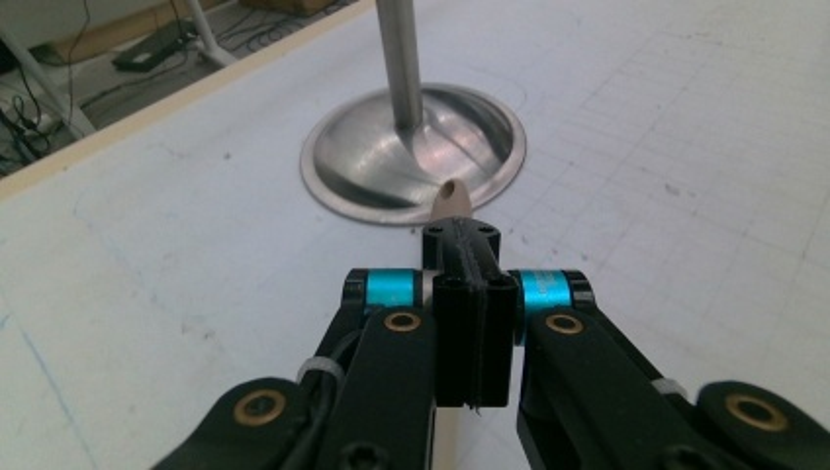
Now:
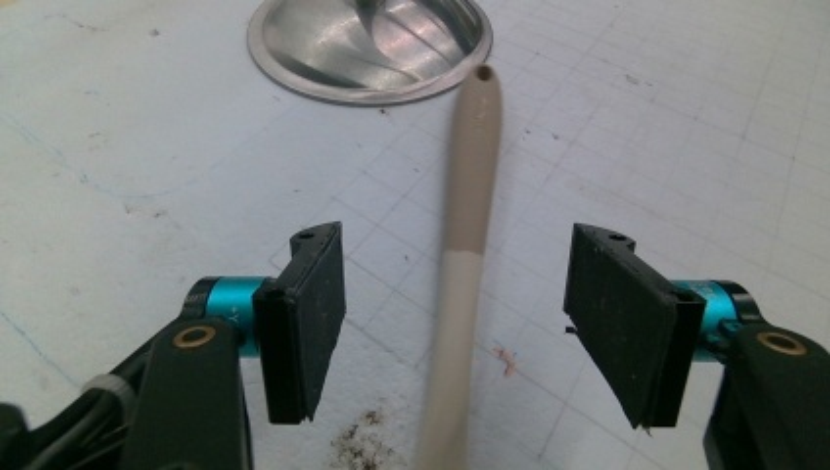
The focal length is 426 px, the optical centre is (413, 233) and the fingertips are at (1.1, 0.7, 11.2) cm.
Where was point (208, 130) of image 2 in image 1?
[258, 251]
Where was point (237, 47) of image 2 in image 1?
[292, 169]
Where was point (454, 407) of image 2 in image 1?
out of view
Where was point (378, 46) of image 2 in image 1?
[419, 161]
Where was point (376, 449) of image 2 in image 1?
out of view
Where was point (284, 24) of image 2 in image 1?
[331, 147]
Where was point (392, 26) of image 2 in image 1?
[434, 139]
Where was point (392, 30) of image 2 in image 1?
[432, 145]
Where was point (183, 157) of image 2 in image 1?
[234, 279]
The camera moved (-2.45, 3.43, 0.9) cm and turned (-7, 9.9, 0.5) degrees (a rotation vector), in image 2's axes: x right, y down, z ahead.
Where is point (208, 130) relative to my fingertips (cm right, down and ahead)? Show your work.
In image 1: (258, 251)
Lens distortion: small
With the camera's turn undone = (258, 251) rotated by (7, -9.9, -0.5) degrees = (168, 200)
Disparity in y = 200 - 130 = 70 px
Pixels from centre = 200 - 233 = -33 px
Depth = (focal length · move down - pixels from centre · move ahead) / disparity = (426 · 3.43 - (-33) · 0.9) / 70 = (1461.18 - (-29.7)) / 70 = 1490.88 / 70 = 21.3 cm
Right of the camera = (x - centre x) · depth / focal length = (208 - 413) · 21.3 / 426 = -10.2 cm
Down from the camera = (y - centre y) · depth / focal length = (130 - 233) · 21.3 / 426 = -5.2 cm
From the fingertips = (right, down, depth) - fingertips = (-10.2, -5.2, 21.3) - (1.1, 0.7, 11.2) = (-11.3, -5.9, 10.1) cm
Would the fingertips close on that exact spot? no
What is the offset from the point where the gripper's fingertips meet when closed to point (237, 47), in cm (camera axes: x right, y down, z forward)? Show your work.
In image 1: (292, 169)
Lens distortion: small
With the camera's turn undone = (292, 169) rotated by (7, -9.9, -0.5) degrees = (202, 109)
Disparity in y = 109 - 47 = 62 px
Pixels from centre = 109 - 233 = -124 px
Depth = (focal length · move down - pixels from centre · move ahead) / disparity = (426 · 3.43 - (-124) · 0.9) / 62 = (1461.18 - (-111.6)) / 62 = 1572.78 / 62 = 25.4 cm
Right of the camera = (x - centre x) · depth / focal length = (237 - 413) · 25.4 / 426 = -10.5 cm
Down from the camera = (y - centre y) · depth / focal length = (47 - 233) · 25.4 / 426 = -11.1 cm
From the fingertips = (right, down, depth) - fingertips = (-10.5, -11.1, 25.4) - (1.1, 0.7, 11.2) = (-11.6, -11.8, 14.2) cm
Would the fingertips close on that exact spot? no
